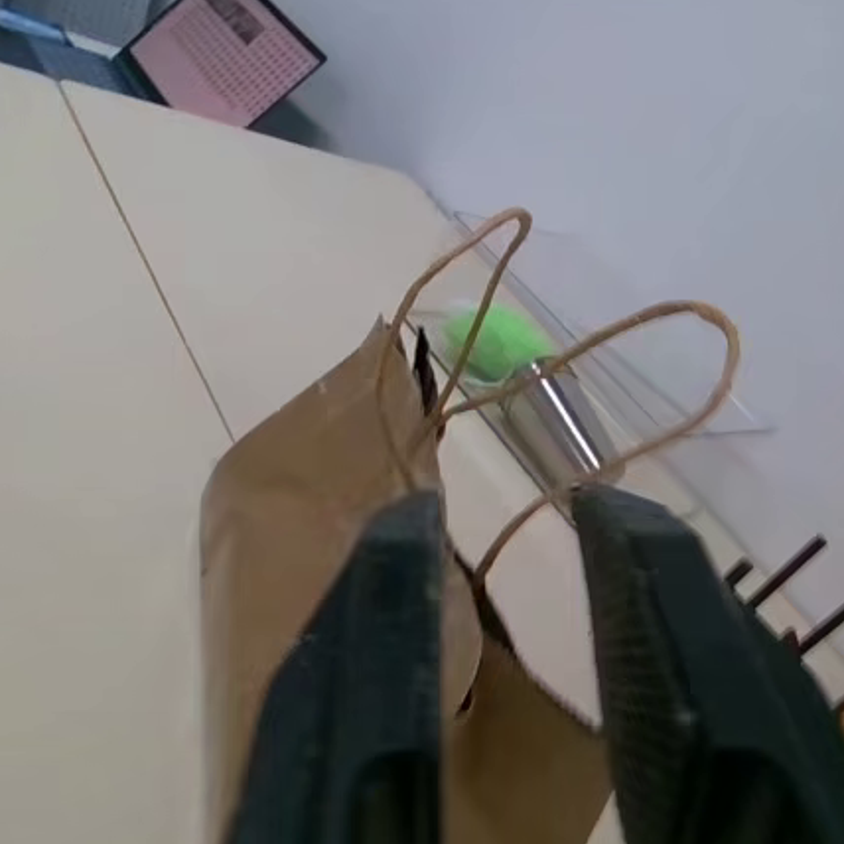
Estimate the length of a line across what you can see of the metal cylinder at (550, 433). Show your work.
True size: about 5.3 cm
Opposite edges: (524, 448), (593, 410)
Apparent size = sqrt((593 - 524)^2 + (448 - 410)^2) = 79 px
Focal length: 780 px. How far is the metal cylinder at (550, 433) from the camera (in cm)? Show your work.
Distance from the camera = focal length * true size / apparent size = 780 * 5.3 / 79 = 52.3 cm
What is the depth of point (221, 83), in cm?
103.9
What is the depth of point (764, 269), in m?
0.61
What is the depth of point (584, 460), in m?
0.51
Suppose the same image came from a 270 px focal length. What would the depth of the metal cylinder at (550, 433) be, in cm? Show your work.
Distance from the camera = focal length * true size / apparent size = 270 * 5.3 / 79 = 18.1 cm
